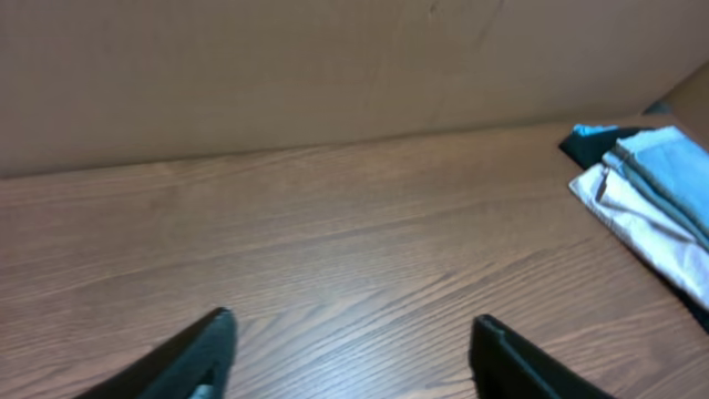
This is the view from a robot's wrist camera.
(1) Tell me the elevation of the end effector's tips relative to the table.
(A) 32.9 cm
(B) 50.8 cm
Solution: A
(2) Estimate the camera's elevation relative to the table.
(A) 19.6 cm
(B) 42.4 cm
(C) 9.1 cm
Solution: B
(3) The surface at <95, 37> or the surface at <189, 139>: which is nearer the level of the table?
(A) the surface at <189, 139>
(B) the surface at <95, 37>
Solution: A
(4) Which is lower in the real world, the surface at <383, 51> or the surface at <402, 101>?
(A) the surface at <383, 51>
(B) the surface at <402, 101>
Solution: B
